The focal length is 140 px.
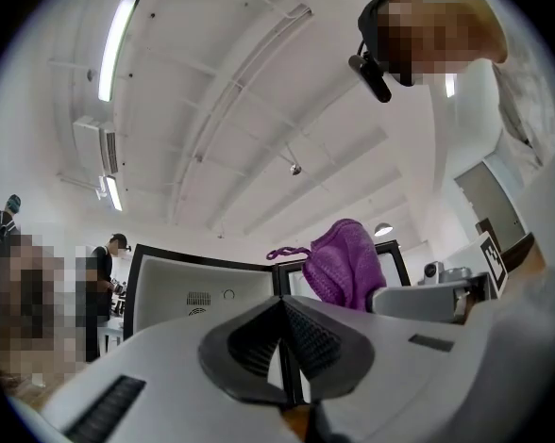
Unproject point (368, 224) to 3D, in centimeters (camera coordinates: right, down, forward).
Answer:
(298.2, 10.4, 420.8)

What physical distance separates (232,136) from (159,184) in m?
2.048

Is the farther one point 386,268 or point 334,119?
point 334,119

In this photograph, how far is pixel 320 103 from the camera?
5.958 feet

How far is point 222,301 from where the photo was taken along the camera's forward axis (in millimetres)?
501

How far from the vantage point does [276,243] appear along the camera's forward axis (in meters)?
5.565

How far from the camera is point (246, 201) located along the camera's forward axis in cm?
360.6

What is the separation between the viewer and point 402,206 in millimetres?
3564

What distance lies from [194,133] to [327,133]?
2.270m

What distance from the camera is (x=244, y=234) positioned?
492.2 centimetres

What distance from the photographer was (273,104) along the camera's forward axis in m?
1.823

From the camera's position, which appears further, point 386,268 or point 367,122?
point 367,122

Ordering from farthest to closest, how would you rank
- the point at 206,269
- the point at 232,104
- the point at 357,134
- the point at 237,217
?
the point at 237,217 → the point at 357,134 → the point at 232,104 → the point at 206,269

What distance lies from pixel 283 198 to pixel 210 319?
360.6 centimetres

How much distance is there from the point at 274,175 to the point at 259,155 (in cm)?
58.7

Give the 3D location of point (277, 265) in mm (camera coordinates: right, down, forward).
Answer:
(-2, 145, 457)

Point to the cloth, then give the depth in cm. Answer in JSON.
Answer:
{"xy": [344, 263], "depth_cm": 10.8}

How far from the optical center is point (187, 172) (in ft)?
8.055
